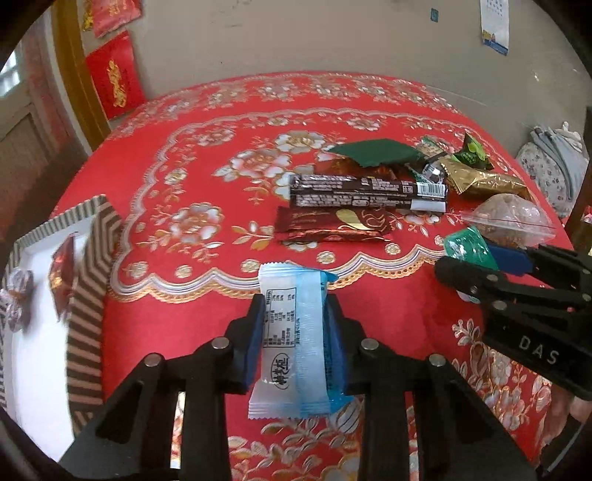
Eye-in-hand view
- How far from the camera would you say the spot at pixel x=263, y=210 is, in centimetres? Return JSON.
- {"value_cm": 18.2}
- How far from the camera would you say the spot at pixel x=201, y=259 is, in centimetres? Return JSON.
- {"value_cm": 15.5}
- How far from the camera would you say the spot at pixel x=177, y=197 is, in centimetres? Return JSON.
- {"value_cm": 19.5}
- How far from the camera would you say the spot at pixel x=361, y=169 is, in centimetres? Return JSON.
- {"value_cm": 17.8}
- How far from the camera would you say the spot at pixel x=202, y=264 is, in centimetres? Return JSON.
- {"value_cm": 15.3}
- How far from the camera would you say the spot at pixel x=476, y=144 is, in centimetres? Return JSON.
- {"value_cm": 19.4}
